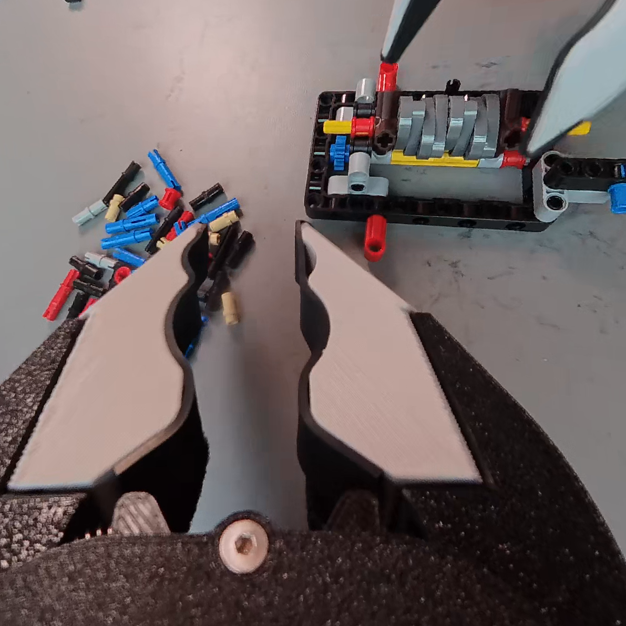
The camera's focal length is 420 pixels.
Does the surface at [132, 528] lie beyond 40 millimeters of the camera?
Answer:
Yep
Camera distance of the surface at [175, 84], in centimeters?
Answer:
19.5 centimeters
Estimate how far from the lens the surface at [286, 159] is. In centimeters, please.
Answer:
18.0 centimeters
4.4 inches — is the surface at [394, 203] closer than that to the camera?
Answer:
Nope
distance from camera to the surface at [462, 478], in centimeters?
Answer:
6.9 centimeters
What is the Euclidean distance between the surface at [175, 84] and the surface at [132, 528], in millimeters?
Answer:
204 millimeters
